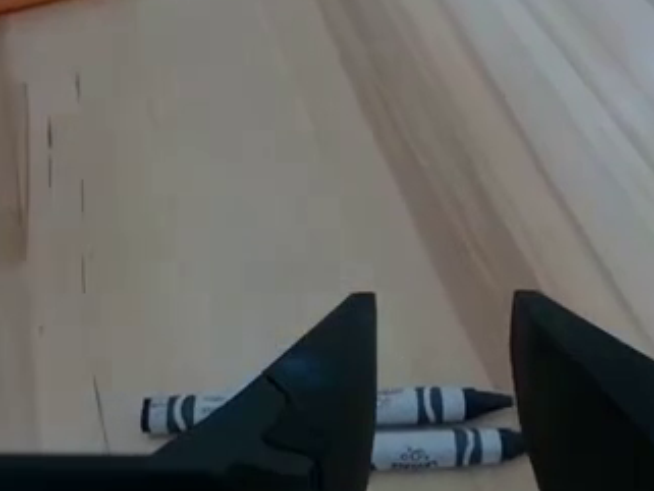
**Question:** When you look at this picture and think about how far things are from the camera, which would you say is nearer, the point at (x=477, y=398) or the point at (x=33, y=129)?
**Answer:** The closer one is the point at (x=477, y=398).

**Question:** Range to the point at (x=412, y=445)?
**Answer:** Somewhere near 163 mm.

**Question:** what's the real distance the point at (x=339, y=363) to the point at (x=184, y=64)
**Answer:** Around 181 mm, point to point.

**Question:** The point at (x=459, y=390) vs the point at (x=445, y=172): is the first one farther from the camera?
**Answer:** No.

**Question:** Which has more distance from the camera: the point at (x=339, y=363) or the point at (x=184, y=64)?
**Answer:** the point at (x=184, y=64)

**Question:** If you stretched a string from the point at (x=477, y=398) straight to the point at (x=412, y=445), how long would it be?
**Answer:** Roughly 21 mm in a straight line.

